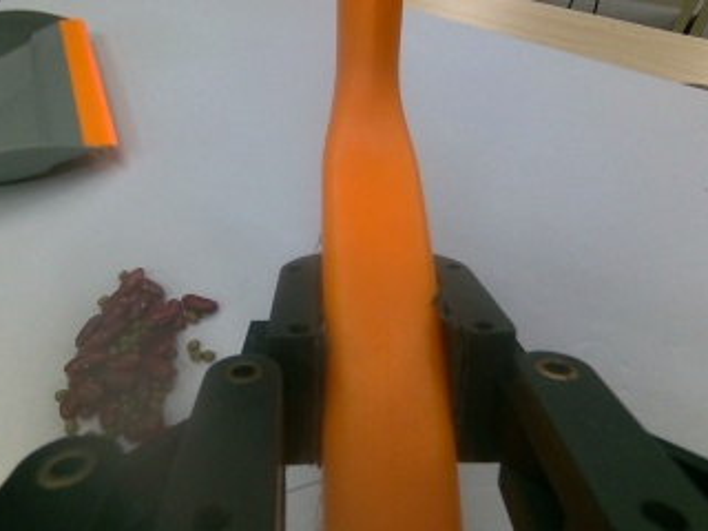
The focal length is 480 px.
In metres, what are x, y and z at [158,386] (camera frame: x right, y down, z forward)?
(-0.076, 0.047, 0.182)

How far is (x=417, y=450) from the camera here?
0.250 ft

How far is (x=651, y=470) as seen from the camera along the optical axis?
0.053 meters

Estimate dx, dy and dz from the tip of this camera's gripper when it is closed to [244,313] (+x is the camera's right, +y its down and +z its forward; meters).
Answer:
(-0.049, 0.014, 0.090)

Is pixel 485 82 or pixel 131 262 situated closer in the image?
pixel 131 262

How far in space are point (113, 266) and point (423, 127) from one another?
18.1 centimetres

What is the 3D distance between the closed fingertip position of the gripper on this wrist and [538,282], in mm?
121

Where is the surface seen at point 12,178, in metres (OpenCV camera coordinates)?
(-0.194, -0.050, 0.261)

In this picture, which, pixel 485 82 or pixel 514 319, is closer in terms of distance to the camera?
pixel 514 319

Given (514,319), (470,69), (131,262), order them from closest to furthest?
(514,319) → (131,262) → (470,69)

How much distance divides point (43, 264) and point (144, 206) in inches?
2.19

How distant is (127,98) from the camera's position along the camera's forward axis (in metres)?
0.311

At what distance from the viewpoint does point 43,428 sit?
0.571ft

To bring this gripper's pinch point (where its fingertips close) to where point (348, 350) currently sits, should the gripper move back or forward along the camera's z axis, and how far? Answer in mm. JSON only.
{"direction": "back", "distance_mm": 27}

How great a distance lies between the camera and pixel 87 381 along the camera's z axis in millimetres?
183

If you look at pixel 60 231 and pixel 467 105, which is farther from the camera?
pixel 467 105

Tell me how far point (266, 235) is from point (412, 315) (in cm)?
15.1

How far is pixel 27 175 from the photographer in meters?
0.262

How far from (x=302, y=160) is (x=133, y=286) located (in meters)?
0.110

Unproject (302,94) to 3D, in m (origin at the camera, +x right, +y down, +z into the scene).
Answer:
(-0.033, -0.109, 0.303)

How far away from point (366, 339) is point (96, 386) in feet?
0.471

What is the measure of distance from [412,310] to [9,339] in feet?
0.637

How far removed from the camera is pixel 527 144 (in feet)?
0.863

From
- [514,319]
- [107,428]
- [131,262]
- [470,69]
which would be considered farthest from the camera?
[470,69]

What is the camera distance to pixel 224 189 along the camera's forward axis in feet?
0.823

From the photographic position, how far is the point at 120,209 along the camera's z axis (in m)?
0.245

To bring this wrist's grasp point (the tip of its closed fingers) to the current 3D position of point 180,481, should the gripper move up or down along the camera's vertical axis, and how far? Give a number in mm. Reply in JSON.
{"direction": "down", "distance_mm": 17}
